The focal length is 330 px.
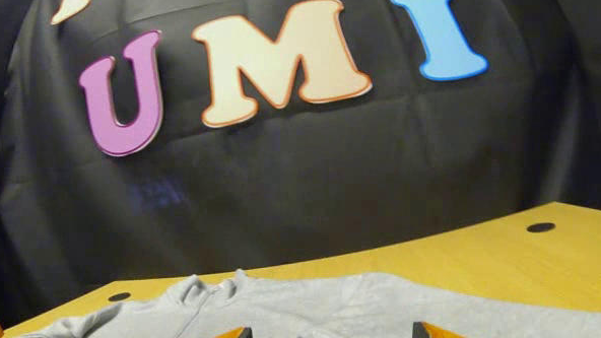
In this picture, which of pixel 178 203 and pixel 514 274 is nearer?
pixel 514 274

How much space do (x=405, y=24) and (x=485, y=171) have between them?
0.414 m

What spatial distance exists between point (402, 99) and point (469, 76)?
17.6 centimetres

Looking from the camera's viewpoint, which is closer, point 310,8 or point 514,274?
point 514,274

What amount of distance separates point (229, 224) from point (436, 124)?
1.648 ft

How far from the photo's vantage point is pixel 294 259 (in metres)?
0.677

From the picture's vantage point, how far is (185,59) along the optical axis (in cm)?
69.1

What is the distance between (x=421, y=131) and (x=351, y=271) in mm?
347

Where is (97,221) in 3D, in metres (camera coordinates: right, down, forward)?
(-0.532, 0.146, 0.721)

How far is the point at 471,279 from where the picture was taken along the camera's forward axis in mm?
379

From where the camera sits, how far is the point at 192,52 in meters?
0.691

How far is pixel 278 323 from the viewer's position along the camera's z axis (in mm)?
343

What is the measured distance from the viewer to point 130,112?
0.705m

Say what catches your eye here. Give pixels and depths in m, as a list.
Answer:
- wooden table (593, 268): 0.271 m

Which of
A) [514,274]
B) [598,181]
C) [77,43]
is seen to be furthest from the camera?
[77,43]

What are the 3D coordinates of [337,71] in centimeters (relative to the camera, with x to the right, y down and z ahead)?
(7.4, -23.2, 65.3)

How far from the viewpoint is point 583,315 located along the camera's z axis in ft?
0.577

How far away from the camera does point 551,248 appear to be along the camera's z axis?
389 mm
